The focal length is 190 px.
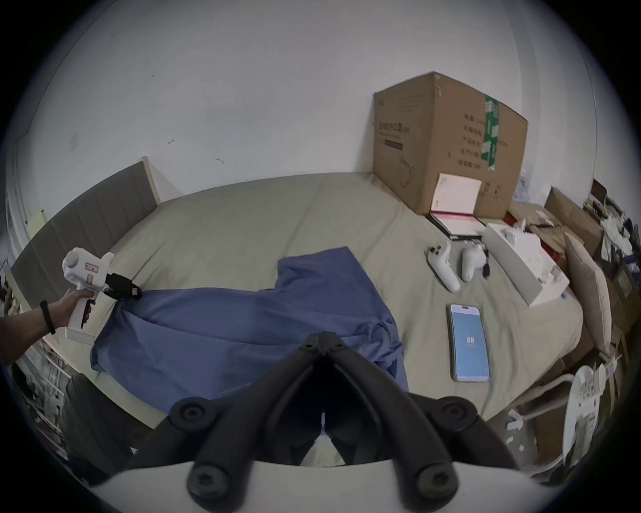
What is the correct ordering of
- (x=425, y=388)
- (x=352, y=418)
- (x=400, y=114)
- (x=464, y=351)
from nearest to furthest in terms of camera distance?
(x=352, y=418) < (x=425, y=388) < (x=464, y=351) < (x=400, y=114)

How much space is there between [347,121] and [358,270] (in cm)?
93.6

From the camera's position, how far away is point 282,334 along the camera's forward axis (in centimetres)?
26.9

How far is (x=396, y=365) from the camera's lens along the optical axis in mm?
223

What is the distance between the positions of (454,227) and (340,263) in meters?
0.41

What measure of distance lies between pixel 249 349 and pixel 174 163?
1308 mm

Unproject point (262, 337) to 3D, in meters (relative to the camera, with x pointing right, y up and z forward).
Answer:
(-0.089, -0.124, 0.266)

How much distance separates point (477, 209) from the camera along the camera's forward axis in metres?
0.57

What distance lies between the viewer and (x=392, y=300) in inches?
12.64

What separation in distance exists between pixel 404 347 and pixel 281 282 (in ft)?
0.80

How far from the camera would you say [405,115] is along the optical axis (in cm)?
53.8

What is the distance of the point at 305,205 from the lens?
2.171 ft

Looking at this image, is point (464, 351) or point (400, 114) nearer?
point (464, 351)

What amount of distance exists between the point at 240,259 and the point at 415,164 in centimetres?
63.7

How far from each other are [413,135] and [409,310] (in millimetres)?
593

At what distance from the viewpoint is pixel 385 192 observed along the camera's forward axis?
75.5 cm

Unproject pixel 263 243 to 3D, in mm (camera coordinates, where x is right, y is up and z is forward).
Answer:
(-149, 34, 478)

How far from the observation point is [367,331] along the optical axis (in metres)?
0.27

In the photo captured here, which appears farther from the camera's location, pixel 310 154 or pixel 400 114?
pixel 310 154

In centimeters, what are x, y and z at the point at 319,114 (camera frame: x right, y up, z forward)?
(-0.4, 78.0, 84.8)

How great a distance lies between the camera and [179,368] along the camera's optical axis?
0.21 meters

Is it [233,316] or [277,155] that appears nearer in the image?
[233,316]

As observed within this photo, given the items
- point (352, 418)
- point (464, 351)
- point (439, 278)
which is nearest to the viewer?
point (352, 418)
